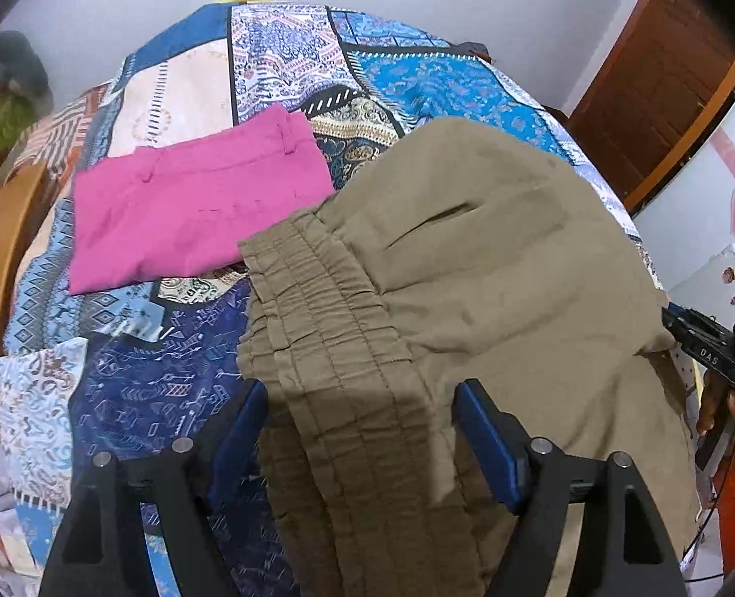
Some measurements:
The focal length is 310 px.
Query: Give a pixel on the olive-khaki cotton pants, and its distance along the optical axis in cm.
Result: (486, 292), 12.6 centimeters
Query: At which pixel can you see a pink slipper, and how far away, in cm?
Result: This image doesn't seem to have a pink slipper in it.
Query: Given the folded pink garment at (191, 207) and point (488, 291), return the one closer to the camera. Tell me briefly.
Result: Point (488, 291), it seems.
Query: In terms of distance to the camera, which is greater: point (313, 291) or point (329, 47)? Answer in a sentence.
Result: Point (329, 47) is the more distant one.
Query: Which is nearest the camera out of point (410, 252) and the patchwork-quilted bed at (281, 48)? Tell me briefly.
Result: Looks like point (410, 252).
